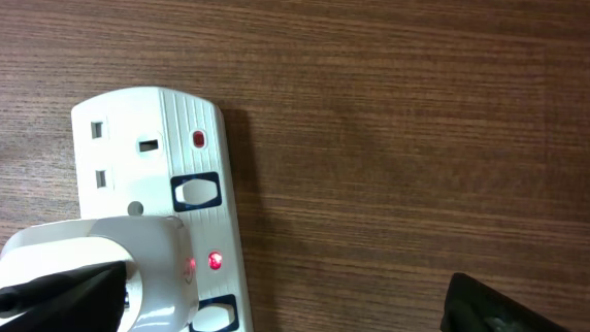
Work out how far pixel (562,156) is from the camera's viewpoint. The distance from the camera to pixel (562,156) is 0.160 m.
how far away is pixel (578,260) from the camera in this shot The camera depth at pixel (578,260) is 0.156 m.
how far between pixel (406,94) and pixel (239,70) As the crow flies, pixel (406,94) to pixel (239,70) is 0.085 m.
does the camera sit more than 0.3 m from pixel (426,318) nope
Measure pixel (463,32) to pixel (578,260), straight line. distance from pixel (463,32) to pixel (578,260) is roughly 0.120 m
Is the gap between the camera and pixel (463,32) smaller than 0.081 m? nope
What's the camera depth reading for pixel (444,138)? From the look of it, pixel (444,138) is 0.163 m from the camera.
